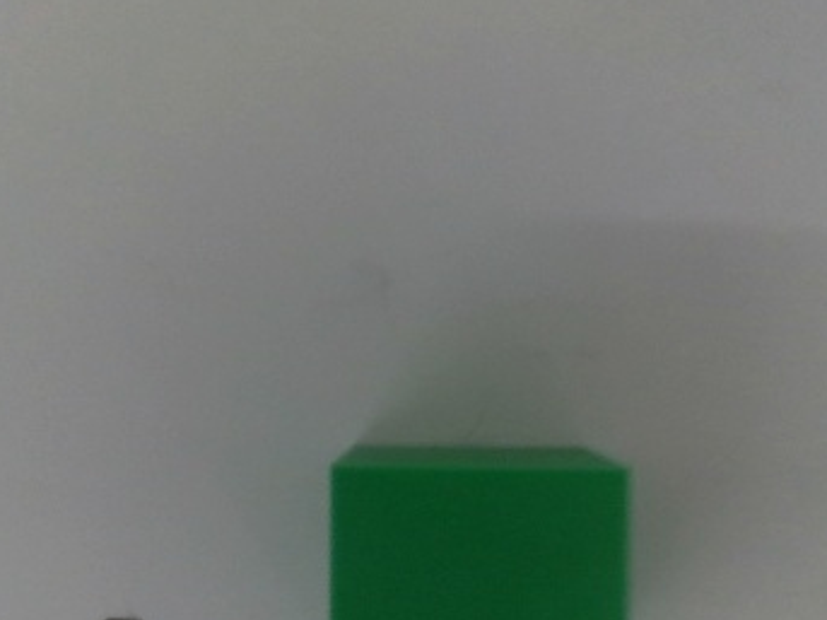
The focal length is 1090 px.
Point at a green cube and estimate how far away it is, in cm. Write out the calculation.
Pixel: (478, 531)
Opposite edges: (330, 603), (624, 607)
Span in the image = sqrt((624 - 330)^2 + (607 - 603)^2) = 294 px
Real span: about 5.1 cm
Depth = focal length * real span / span in the image = 1090 * 5.1 / 294 = 18.9 cm
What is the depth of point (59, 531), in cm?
22.8
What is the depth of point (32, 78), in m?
0.227
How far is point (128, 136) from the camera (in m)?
0.228
